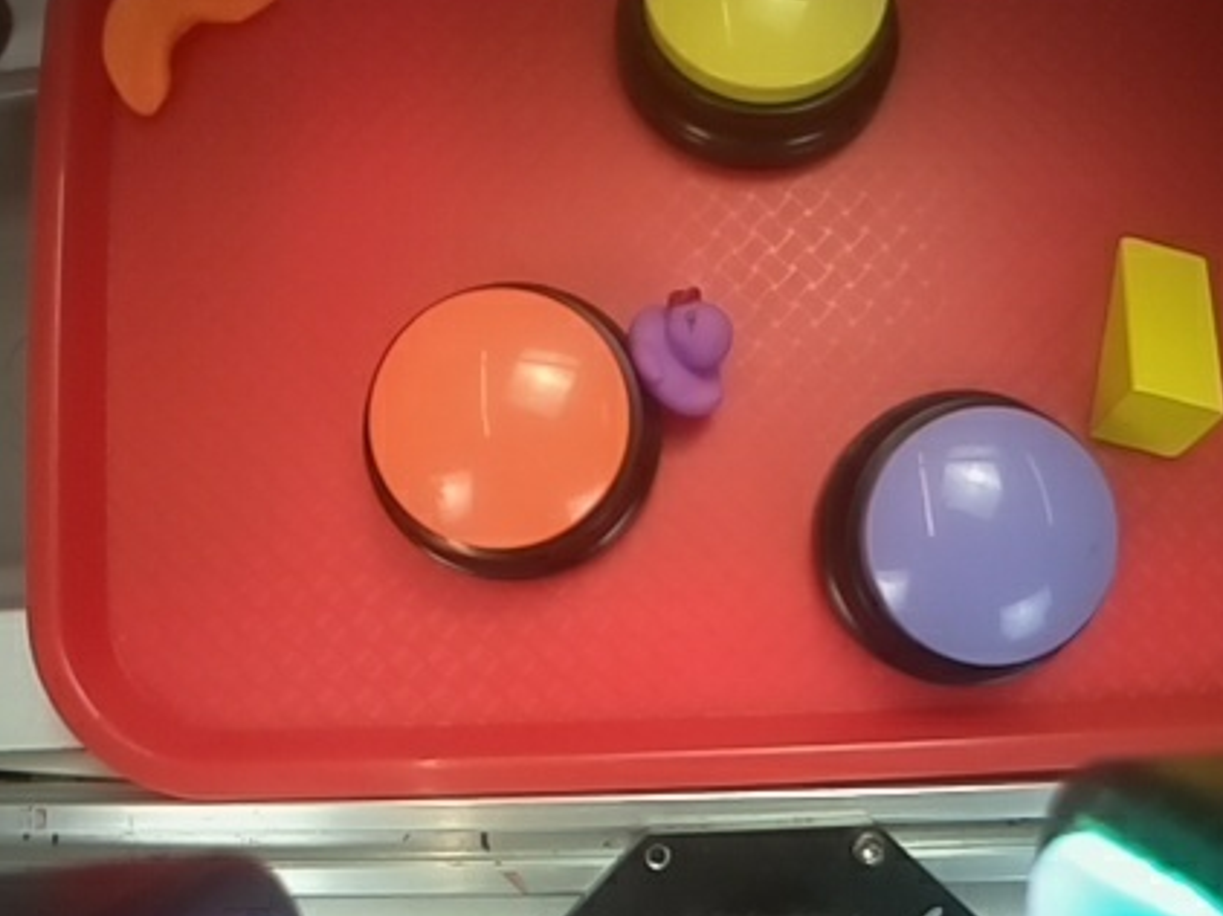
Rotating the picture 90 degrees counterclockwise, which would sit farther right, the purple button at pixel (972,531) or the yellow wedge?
the purple button
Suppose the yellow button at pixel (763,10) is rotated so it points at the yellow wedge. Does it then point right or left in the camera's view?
right
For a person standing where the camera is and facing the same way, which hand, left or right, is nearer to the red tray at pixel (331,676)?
left
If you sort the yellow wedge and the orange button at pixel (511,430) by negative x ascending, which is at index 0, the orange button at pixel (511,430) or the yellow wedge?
the yellow wedge
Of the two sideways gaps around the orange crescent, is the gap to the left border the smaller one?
yes
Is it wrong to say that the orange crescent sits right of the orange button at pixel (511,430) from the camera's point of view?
yes
